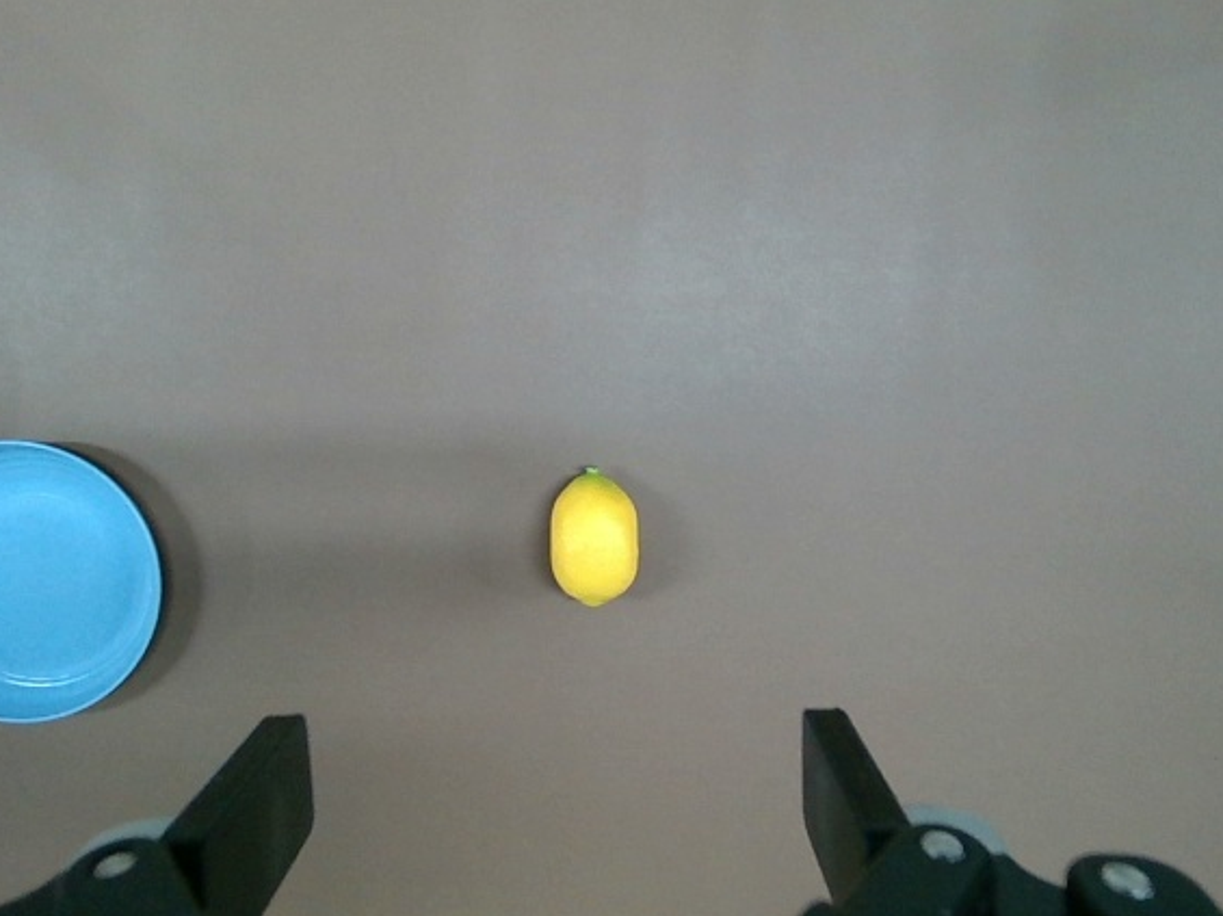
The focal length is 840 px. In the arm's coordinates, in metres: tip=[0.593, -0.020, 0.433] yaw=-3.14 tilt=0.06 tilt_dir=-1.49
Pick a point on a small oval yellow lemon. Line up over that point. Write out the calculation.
Small oval yellow lemon: at (592, 516)
Where the gripper would land: (595, 465)
Gap right in the picture ≈ -0.002 m
Gap up in the picture ≈ -0.028 m
Picture right, in the arm's axes = (cos(yaw), sin(yaw)) = (cos(-3.14), sin(-3.14)) = (-1.000, -0.002)
Picture up, in the arm's axes = (-sin(yaw), cos(yaw)) = (0.002, -1.000)
Move = gap right × picture right + gap up × picture up = -0.002 × (-1.000, -0.002) + (-0.028) × (0.002, -1.000) = (0.002, 0.028) m
New position = tip + move = (0.593, -0.020) + (0.002, 0.028) = (0.595, 0.008) m
Length of the move = √(0.002² + 0.028²) = 0.028 m
Lined up before the move (within 0.02 m)? 0.028 ≥ 0.02, so no
